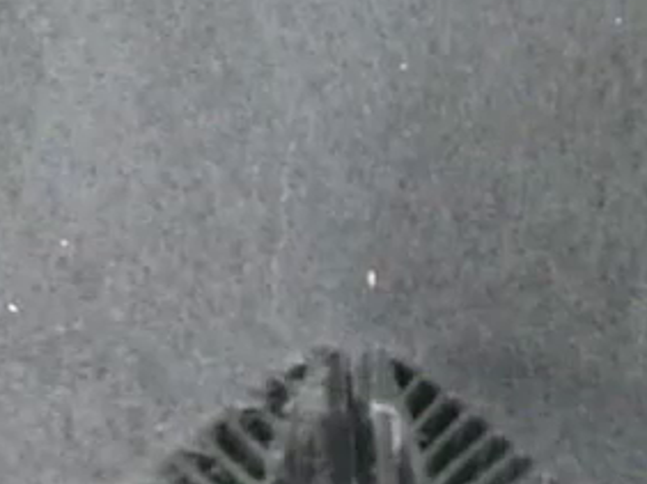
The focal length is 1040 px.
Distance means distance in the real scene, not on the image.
[request] The spot at (x=193, y=216) is how far from the spot at (x=393, y=79)?
[reply] About 1.2 inches.
[request] The spot at (x=393, y=79) is how far from the camera?
[reply] About 5.1 inches.
[request] What's the distance from my viewpoint to the spot at (x=354, y=14)?
[reply] About 5.2 inches.
[request] Work out how far the spot at (x=333, y=33) is from the camera's viewpoint.
[reply] About 5.2 inches.
[request] Is the spot at (x=457, y=170) more distant from the camera than 10 inches? True or false?
[reply] False.
[request] Say the depth of the spot at (x=161, y=207).
[reply] About 5.4 inches.
[request] please estimate depth for the spot at (x=193, y=216)
[reply] About 5.4 inches.
[request] Between the spot at (x=354, y=14) and the spot at (x=161, y=207), how far is it?
[reply] About 1.4 inches.
